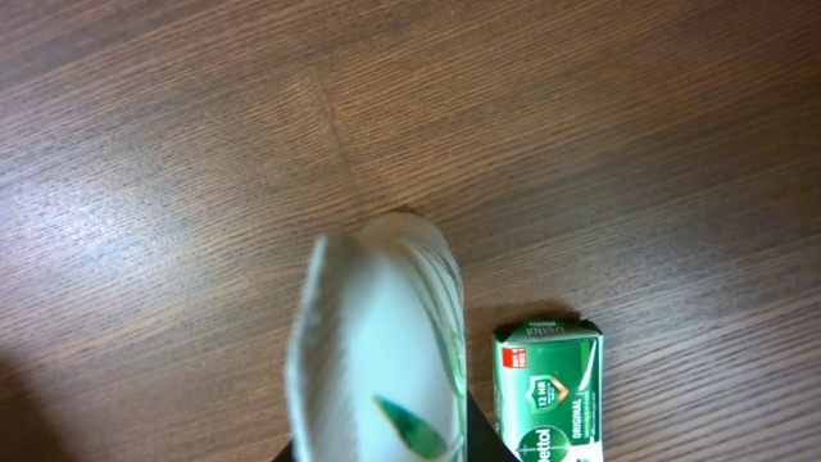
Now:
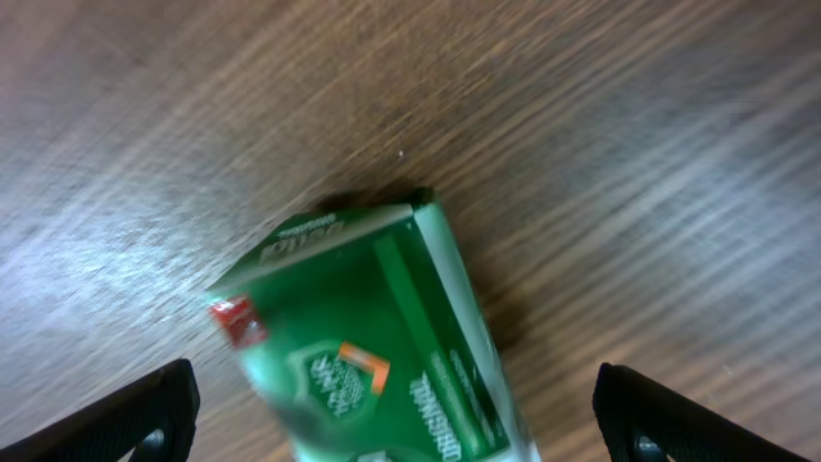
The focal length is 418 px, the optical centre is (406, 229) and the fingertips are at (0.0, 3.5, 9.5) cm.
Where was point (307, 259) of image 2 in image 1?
[553, 341]
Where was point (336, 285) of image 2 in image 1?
[563, 355]
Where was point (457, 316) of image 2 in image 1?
[599, 379]
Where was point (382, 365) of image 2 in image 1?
[565, 391]
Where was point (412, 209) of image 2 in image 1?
[598, 334]
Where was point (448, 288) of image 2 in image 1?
[600, 367]
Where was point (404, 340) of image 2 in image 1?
[577, 383]
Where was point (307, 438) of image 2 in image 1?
[524, 413]
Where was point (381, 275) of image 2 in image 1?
[580, 356]
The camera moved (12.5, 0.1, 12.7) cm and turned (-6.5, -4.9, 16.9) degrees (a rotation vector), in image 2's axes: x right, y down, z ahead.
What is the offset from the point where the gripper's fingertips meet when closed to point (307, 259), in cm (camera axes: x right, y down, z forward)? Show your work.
Match in image 1: (553, 341)
Lens distortion: small
With the camera's turn undone = (553, 341) rotated by (6.5, 4.9, -16.9) degrees = (611, 242)
Parallax in x = 611 - 307 = 304 px
Pixels from centre = 611 - 406 = 205 px
Depth = (focal length × move right - pixels from centre × move ahead) / parallax = (418 × 12.5 - 205 × 12.7) / 304 = (5225 - 2603.5) / 304 = 2621.5 / 304 = 8.6 cm
Right of the camera = (x - centre x) × depth / focal length = (307 - 406) × 8.6 / 418 = -2.0 cm
Down from the camera = (y - centre y) × depth / focal length = (259 - 229) × 8.6 / 418 = 0.6 cm
Offset = (right, down, depth) - fingertips = (-2.0, 0.6, 8.6) - (0.0, 3.5, 9.5) = (-2.0, -2.9, -0.9) cm
Between the fingers? no
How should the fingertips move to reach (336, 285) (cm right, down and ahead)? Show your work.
Match in image 1: (563, 355)
Lens distortion: small
With the camera's turn undone = (563, 355) rotated by (6.5, 4.9, -16.9) degrees = (625, 253)
Parallax in x = 625 - 336 = 289 px
Pixels from centre = 625 - 406 = 219 px
Depth = (focal length × move right - pixels from centre × move ahead) / parallax = (418 × 12.5 - 219 × 12.7) / 289 = (5225 - 2781.3) / 289 = 2443.7 / 289 = 8.5 cm
Right of the camera = (x - centre x) × depth / focal length = (336 - 406) × 8.5 / 418 = -1.4 cm
Down from the camera = (y - centre y) × depth / focal length = (285 - 229) × 8.5 / 418 = 1.1 cm
Offset = (right, down, depth) - fingertips = (-1.4, 1.1, 8.5) - (0.0, 3.5, 9.5) = (-1.4, -2.4, -1.0) cm
Between the fingers? no
